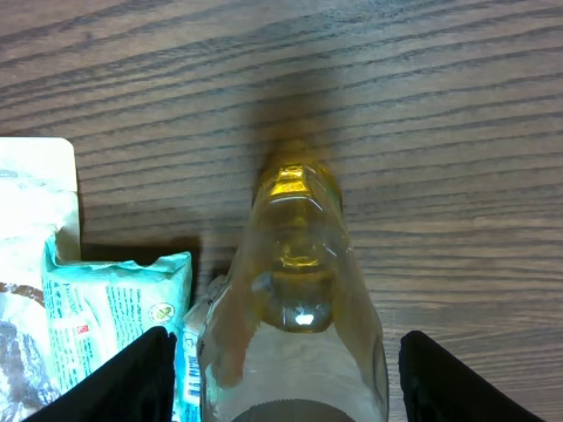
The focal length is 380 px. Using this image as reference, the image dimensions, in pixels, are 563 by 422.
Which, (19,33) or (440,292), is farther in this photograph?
(440,292)

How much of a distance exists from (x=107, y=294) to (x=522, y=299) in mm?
226

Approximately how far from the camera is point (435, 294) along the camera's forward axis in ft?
0.706

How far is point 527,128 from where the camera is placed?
7.16 inches

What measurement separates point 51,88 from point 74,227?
0.071 m

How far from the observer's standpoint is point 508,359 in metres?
0.227

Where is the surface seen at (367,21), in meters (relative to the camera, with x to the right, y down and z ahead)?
(0.039, -0.086, 0.171)

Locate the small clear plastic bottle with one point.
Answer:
(298, 307)

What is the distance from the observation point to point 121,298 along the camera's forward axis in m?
0.190

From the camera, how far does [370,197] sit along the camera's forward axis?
0.650 feet

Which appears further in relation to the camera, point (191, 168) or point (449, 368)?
point (191, 168)

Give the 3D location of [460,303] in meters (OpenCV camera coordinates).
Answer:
(0.104, 0.054, 0.216)

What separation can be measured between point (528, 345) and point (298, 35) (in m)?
0.221

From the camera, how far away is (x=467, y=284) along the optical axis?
21.2 centimetres

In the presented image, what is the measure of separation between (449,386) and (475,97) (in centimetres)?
15.4

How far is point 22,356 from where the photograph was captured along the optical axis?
216 mm

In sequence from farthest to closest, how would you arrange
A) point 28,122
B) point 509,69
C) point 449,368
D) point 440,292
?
point 440,292 > point 28,122 > point 509,69 > point 449,368

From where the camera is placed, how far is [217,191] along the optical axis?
7.92 inches
